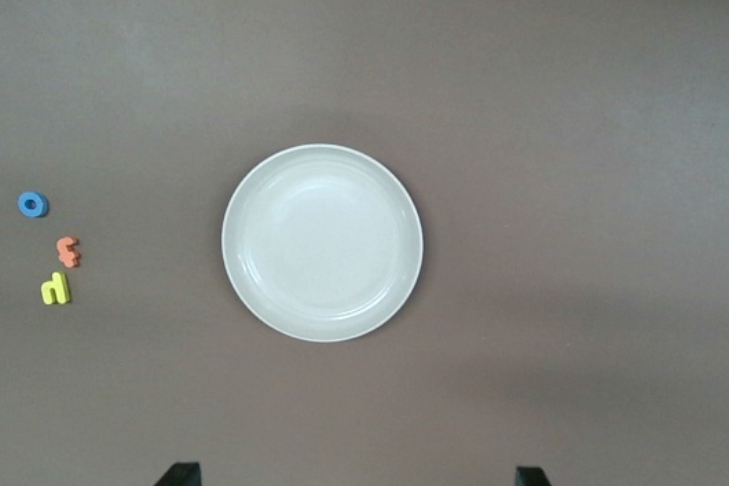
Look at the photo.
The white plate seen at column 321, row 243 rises 1.9 centimeters from the table.
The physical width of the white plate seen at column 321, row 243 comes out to 19.9 centimeters.
